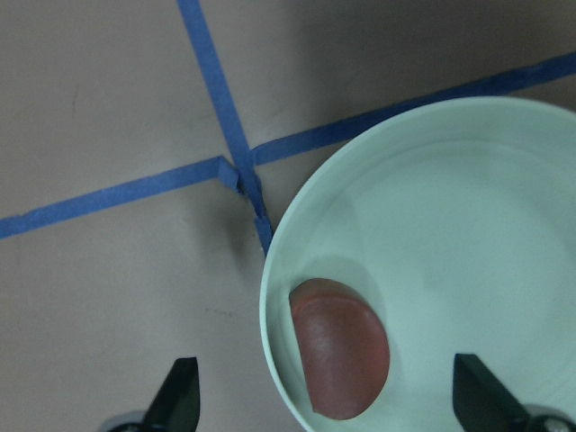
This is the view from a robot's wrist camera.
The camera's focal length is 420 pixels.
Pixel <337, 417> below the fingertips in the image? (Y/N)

Y.

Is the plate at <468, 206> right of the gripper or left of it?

The answer is right.

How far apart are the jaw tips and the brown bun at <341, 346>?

It's 2.3 cm.

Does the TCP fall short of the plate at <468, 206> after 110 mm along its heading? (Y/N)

N.

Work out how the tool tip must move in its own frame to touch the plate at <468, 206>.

Go 7.5 cm to the right, 5.7 cm up and 5.4 cm forward.

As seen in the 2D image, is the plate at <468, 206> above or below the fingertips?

The plate at <468, 206> appears above the fingertips in the 2D image.

